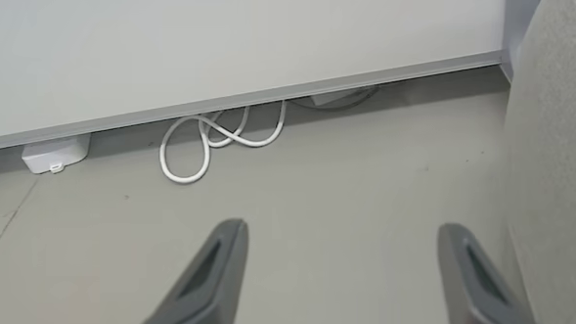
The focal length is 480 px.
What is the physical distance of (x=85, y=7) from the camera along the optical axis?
0.629 m

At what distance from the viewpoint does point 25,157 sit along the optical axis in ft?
2.657

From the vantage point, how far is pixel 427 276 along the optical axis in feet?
1.625

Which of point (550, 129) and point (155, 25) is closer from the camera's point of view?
point (550, 129)

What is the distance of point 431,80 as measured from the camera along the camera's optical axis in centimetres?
75.6

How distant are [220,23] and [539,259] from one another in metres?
0.485

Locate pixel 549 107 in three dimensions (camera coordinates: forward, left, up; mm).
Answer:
(262, -149, 32)

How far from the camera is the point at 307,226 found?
59.3cm

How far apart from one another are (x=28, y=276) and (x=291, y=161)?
377 mm

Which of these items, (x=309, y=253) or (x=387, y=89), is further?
(x=387, y=89)

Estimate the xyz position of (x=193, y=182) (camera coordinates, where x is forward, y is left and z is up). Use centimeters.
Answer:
(70.7, 13.5, -3.0)

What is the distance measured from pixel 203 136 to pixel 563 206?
60.2 centimetres

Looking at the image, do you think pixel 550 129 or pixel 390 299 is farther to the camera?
pixel 390 299

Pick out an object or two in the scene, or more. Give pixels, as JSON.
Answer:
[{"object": "coiled white cable", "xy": [212, 141]}]

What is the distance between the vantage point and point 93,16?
63.7cm

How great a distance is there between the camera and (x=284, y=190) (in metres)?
0.652

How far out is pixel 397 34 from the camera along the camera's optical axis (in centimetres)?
62.9

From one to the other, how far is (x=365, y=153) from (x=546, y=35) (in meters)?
0.397
